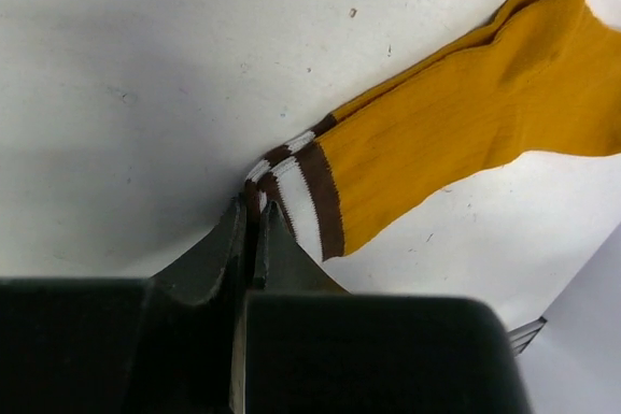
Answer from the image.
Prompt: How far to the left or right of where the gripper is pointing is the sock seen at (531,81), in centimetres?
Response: right: 12.8

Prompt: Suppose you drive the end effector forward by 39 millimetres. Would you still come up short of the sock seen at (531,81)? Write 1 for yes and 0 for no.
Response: 1

